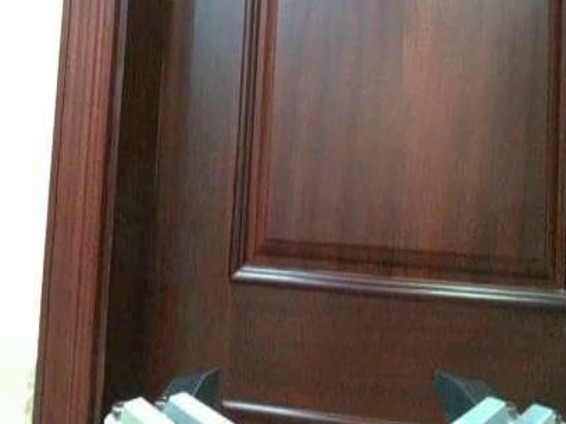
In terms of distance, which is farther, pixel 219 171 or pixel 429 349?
pixel 219 171

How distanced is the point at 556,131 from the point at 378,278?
0.858 feet

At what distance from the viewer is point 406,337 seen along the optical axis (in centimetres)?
56.6

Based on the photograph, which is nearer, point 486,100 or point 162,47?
point 486,100

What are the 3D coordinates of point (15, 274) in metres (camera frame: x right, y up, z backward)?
(-0.327, -0.058, -0.572)

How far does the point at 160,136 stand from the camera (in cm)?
62.9

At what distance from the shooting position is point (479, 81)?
0.575m

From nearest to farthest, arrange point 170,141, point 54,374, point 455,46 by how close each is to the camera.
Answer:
point 54,374
point 455,46
point 170,141

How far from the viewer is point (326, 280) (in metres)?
0.591

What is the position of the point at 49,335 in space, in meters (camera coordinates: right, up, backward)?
(-0.271, -0.108, -0.538)

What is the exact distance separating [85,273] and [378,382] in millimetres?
369

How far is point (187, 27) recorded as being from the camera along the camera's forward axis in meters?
0.652

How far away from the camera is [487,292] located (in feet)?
1.808

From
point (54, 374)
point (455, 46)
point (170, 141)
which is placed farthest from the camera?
point (170, 141)

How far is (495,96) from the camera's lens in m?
0.570

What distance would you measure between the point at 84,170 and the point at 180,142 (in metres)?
0.137

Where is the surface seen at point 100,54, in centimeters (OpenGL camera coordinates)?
(-21.5, 14.0, -55.4)

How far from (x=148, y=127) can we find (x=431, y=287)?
397mm

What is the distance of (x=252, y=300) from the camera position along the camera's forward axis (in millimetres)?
608

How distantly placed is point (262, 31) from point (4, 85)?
1.103 ft

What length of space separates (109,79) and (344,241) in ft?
1.060

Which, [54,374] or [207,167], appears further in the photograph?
[207,167]

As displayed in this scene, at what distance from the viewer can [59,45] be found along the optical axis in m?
0.593
